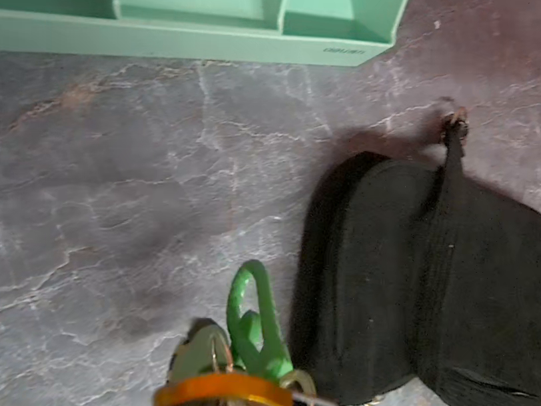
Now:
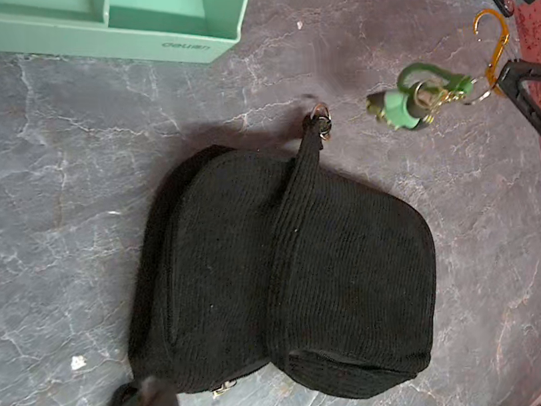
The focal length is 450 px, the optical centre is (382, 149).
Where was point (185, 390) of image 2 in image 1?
[347, 403]
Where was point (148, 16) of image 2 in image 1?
[309, 20]
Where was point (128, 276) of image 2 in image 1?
[288, 281]
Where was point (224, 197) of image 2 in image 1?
[380, 207]
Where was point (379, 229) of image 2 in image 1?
[518, 243]
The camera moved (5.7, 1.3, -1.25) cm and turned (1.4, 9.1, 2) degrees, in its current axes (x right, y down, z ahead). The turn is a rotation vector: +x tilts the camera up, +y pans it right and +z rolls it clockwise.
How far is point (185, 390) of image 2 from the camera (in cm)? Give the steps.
In image 1: (347, 403)
Lens distortion: small, but non-square pixels can throw off triangulation
Depth by eye ≈ 25.0 cm
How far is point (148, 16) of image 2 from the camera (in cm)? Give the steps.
In image 1: (309, 20)
Lens distortion: small, but non-square pixels can throw off triangulation
Depth by eye ≈ 30.9 cm
